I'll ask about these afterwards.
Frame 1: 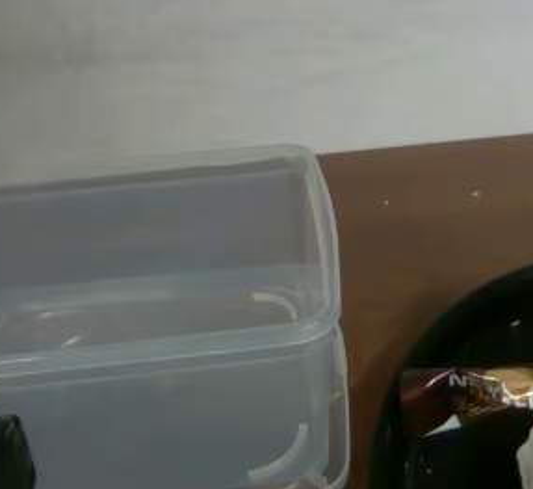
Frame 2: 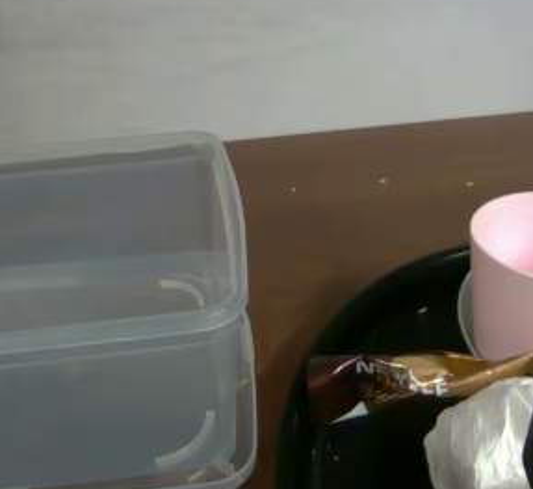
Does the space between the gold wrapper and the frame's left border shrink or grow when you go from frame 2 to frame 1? Grow.
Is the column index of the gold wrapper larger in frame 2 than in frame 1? No.
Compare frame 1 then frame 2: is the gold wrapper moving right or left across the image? Left.
